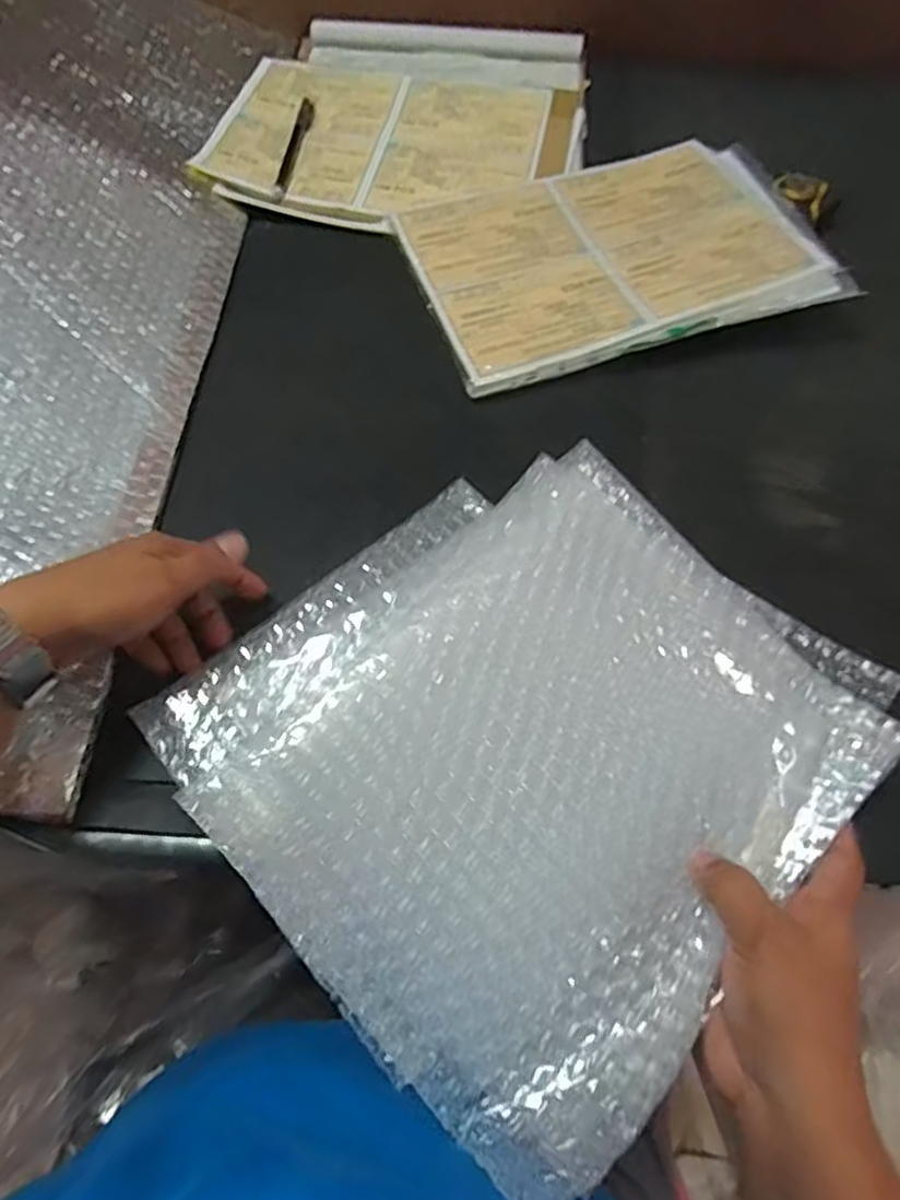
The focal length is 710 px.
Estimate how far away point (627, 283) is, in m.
0.570
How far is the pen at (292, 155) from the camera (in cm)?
65.6
